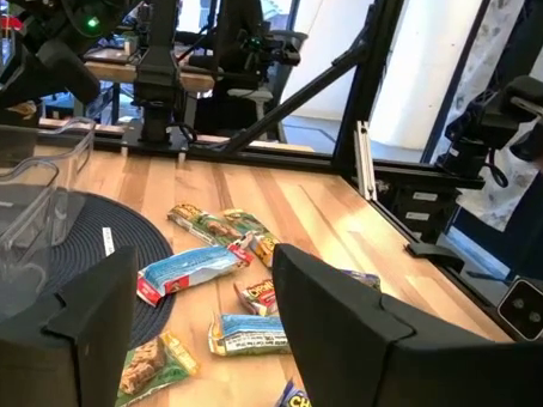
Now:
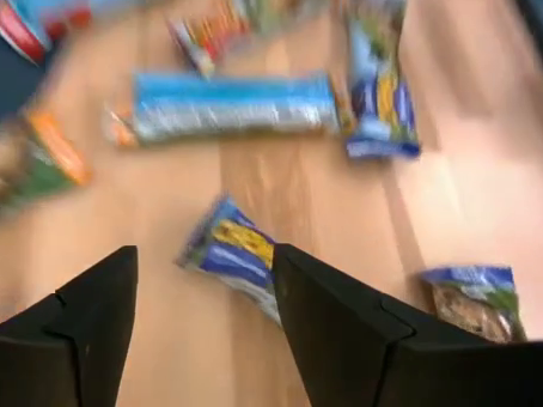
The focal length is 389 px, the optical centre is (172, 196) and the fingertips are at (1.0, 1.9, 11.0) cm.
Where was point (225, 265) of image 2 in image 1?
out of view
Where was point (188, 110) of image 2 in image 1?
[256, 332]
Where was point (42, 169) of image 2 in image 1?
[172, 364]
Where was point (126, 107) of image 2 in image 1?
[217, 330]
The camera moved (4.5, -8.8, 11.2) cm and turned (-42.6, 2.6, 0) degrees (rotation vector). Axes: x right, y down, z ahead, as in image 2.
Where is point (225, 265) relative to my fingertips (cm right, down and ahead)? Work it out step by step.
In image 1: out of view, so can't triangulate
Estimated depth: about 16.2 cm
Right of the camera = (x - centre x) * depth / focal length = (225 - 172) * 16.2 / 389 = 2.2 cm
Down from the camera = (y - centre y) * depth / focal length = (265 - 196) * 16.2 / 389 = 2.9 cm
From the fingertips = (right, down, depth) - fingertips = (2.2, 2.9, 16.2) - (1.0, 1.9, 11.0) = (1.2, 1.0, 5.2) cm
Between the fingers? no
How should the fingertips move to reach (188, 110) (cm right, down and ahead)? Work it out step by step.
In image 1: (256, 332)
Lens distortion: small
With the camera's turn undone = (256, 332) rotated by (42.6, -2.6, 0) degrees = (239, 28)
Disparity in y = 28 - 110 = -82 px
Pixels from centre = 28 - 196 = -168 px
Depth = (focal length * move down - pixels from centre * move ahead) / disparity = (389 * (-8.8) - (-168) * 11.2) / (-82) = (-3423.2 - (-1881.6)) / (-82) = -1541.6 / (-82) = 18.8 cm
Right of the camera = (x - centre x) * depth / focal length = (188 - 172) * 18.8 / 389 = 0.8 cm
Down from the camera = (y - centre y) * depth / focal length = (110 - 196) * 18.8 / 389 = -4.2 cm
From the fingertips = (right, down, depth) - fingertips = (0.8, -4.2, 18.8) - (1.0, 1.9, 11.0) = (-0.2, -6.1, 7.8) cm
Between the fingers? no
